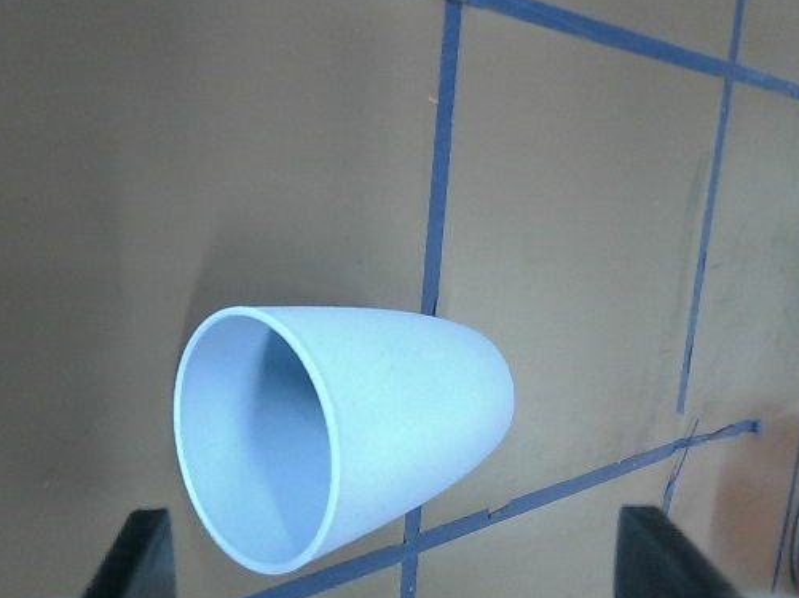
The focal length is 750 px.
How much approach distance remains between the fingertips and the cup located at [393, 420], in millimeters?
51 millimetres.
